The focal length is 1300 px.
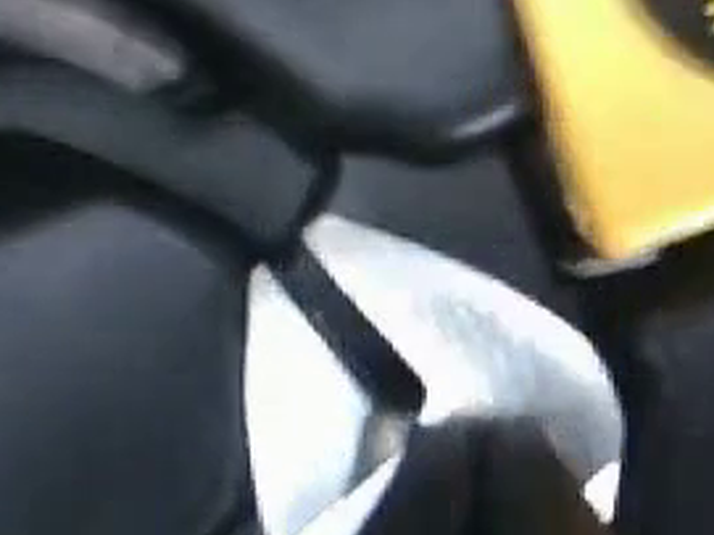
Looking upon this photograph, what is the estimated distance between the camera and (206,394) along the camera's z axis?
128 millimetres

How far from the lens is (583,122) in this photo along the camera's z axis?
126 millimetres

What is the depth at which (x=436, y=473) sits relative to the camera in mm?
103

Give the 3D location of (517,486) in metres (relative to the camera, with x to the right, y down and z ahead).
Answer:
(0.013, 0.017, 0.101)

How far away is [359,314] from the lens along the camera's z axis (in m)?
0.13

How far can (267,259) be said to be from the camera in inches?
5.11

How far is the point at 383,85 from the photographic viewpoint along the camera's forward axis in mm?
128

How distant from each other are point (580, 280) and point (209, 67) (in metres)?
0.04

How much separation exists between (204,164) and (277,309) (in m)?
0.02

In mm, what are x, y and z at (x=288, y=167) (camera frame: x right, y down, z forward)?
(-7, -10, 131)

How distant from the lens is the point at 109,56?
128 millimetres

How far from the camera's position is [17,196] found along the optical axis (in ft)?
0.42

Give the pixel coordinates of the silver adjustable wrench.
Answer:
(446, 330)
